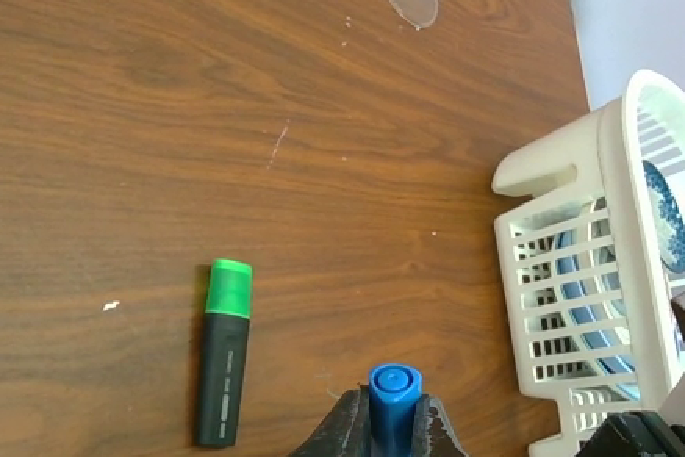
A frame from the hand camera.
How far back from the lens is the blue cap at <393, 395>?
Approx. 0.133 m
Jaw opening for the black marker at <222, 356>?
Approx. 0.024 m
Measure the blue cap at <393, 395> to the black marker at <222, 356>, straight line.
Approx. 0.233 m
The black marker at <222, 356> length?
Approx. 0.106 m
